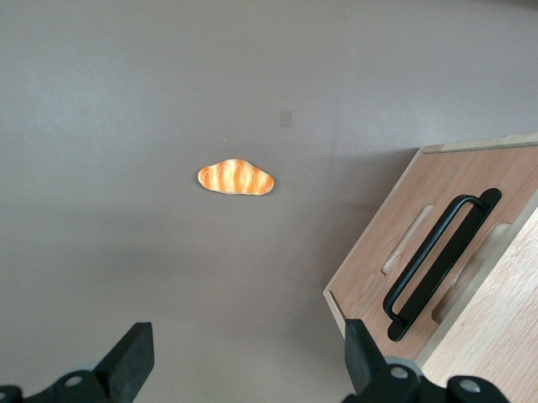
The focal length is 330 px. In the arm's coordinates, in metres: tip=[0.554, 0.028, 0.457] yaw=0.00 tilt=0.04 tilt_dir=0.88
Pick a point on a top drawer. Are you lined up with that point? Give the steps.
Top drawer: at (445, 176)
Where the gripper would land: (256, 202)
Gap right in the image ≈ 0.276 m
Gap up in the image ≈ 0.050 m
Image right, in the arm's axes = (cos(yaw), sin(yaw)) = (cos(0.00), sin(0.00)) = (1.000, 0.000)
Image up, in the arm's axes = (-sin(yaw), cos(yaw)) = (0.000, 1.000)
Move = gap right × image right + gap up × image up = 0.276 × (1.000, 0.000) + 0.050 × (0.000, 1.000) = (0.276, 0.050) m
New position = tip + move = (0.554, 0.028) + (0.276, 0.050) = (0.830, 0.078) m
Distance to move = √(0.276² + 0.050²) = 0.280 m
Lined up (within 0.02 m)? 0.280 ≥ 0.02, so no
